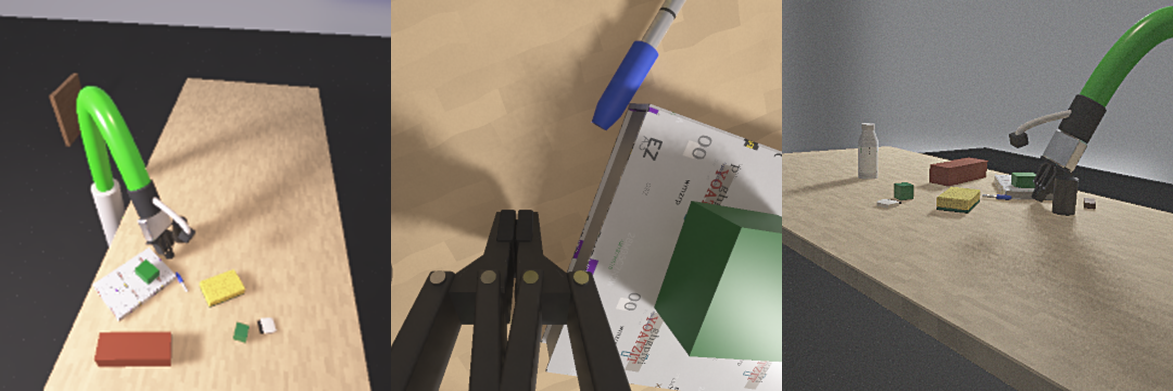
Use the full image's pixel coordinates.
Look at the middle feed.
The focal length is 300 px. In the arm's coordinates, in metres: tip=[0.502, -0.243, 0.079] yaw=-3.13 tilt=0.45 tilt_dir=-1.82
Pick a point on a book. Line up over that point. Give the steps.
Book: at (739, 180)
Going straight down, the gripper lands at: (517, 223)
Gap right in the picture ≈ 0.084 m
Gap up in the picture ≈ 0.021 m
Picture right, in the arm's axes = (cos(yaw), sin(yaw)) = (cos(-3.13), sin(-3.13)) = (-1.000, -0.012)
Picture up, in the arm's axes = (-sin(yaw), cos(yaw)) = (0.012, -1.000)
Move = gap right × picture right + gap up × picture up = 0.084 × (-1.000, -0.012) + 0.021 × (0.012, -1.000) = (-0.084, -0.022) m
Target = tip + move = (0.502, -0.243) + (-0.084, -0.022) = (0.418, -0.265) m
Length of the move = √((-0.084)² + (-0.022)²) = 0.087 m
Lined up before the move (within 0.02 m)? 0.087 ≥ 0.02, so no
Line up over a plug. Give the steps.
Plug: at (635, 68)
Going straight down, the gripper lands at: (517, 223)
Gap right in the picture ≈ 0.042 m
Gap up in the picture ≈ 0.062 m
Picture right, in the arm's axes = (cos(yaw), sin(yaw)) = (cos(-3.13), sin(-3.13)) = (-1.000, -0.012)
Picture up, in the arm's axes = (-sin(yaw), cos(yaw)) = (0.012, -1.000)
Move = gap right × picture right + gap up × picture up = 0.042 × (-1.000, -0.012) + 0.062 × (0.012, -1.000) = (-0.041, -0.063) m
Target = tip + move = (0.502, -0.243) + (-0.041, -0.063) = (0.461, -0.306) m
Length of the move = √((-0.041)² + (-0.063)²) = 0.075 m
Lined up before the move (within 0.02 m)? 0.075 ≥ 0.02, so no
